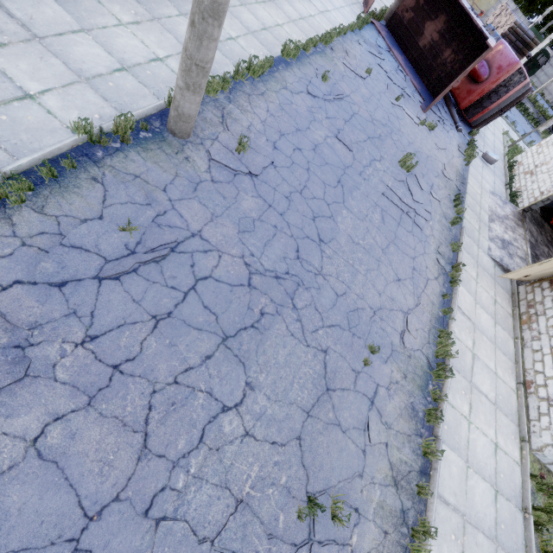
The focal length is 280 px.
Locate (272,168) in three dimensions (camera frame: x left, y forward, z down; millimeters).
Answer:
(95, 6734, -2641)

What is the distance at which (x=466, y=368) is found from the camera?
7430mm

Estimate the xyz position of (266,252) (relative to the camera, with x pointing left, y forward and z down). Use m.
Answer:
(0.20, 5.66, -0.49)

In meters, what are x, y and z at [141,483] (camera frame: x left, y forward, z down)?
(1.65, 3.37, 2.52)

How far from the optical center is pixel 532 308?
10102mm

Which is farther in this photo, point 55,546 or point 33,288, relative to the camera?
point 33,288

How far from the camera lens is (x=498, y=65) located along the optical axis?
14086 mm

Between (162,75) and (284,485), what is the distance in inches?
326

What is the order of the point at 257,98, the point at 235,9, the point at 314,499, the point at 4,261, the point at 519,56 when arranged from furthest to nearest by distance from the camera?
the point at 519,56, the point at 235,9, the point at 257,98, the point at 314,499, the point at 4,261

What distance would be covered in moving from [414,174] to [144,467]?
11.6m

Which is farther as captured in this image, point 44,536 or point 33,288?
point 33,288

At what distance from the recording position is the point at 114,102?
5266 millimetres

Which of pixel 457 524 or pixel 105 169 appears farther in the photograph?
pixel 457 524

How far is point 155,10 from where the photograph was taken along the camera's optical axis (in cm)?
685

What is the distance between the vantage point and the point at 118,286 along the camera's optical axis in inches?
161

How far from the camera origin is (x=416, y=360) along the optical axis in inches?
259

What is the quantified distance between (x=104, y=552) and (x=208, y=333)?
8.70 ft

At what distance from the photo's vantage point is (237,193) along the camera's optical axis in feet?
19.3

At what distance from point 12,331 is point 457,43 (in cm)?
2006

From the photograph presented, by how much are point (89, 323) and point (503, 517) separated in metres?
9.08

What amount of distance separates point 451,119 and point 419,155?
697 centimetres

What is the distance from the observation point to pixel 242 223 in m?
5.64

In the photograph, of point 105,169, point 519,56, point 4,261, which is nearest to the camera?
point 4,261
